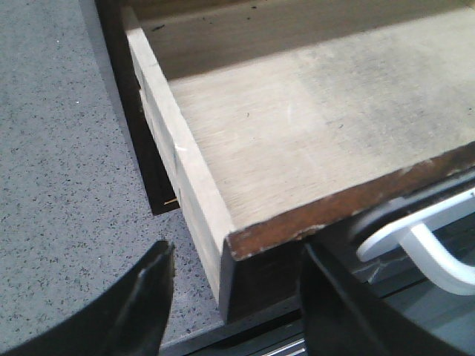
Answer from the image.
Which way the white bracket near column 411, row 231 moves to reach the drawer near column 297, row 114, left or right in the image: left.
Toward the drawer near column 297, row 114, the white bracket near column 411, row 231 must move in the image in this vertical direction: up.
Compared with the white bracket near column 411, row 231, the drawer near column 297, row 114 is, in distance from the camera, farther.
